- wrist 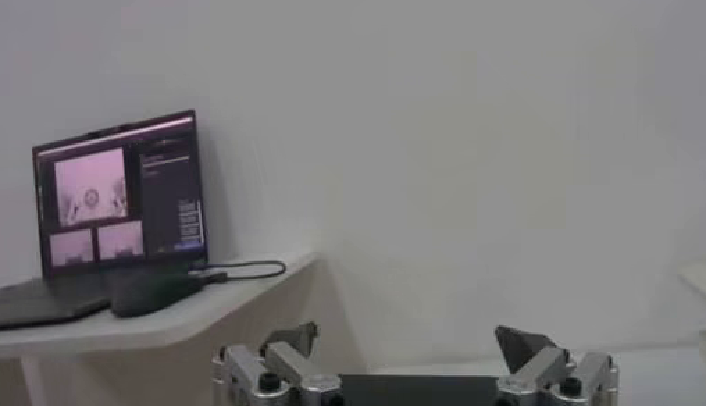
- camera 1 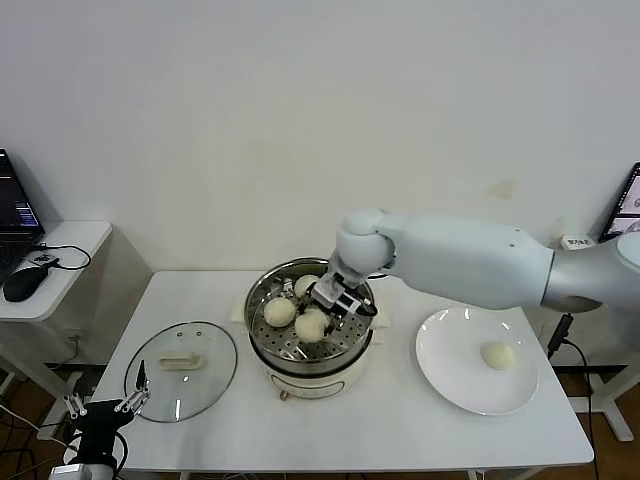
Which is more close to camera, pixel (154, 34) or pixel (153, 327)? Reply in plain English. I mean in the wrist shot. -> The closer one is pixel (153, 327).
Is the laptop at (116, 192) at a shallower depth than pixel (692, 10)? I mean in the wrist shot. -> no
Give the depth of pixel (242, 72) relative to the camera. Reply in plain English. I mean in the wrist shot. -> I'd say 78.5 cm.
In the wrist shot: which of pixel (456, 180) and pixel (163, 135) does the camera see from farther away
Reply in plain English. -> Pixel (163, 135) lies farther out.
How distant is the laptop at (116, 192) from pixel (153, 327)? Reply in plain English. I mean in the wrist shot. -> Estimated: 46.2 cm.
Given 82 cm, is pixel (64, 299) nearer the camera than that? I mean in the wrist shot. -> yes
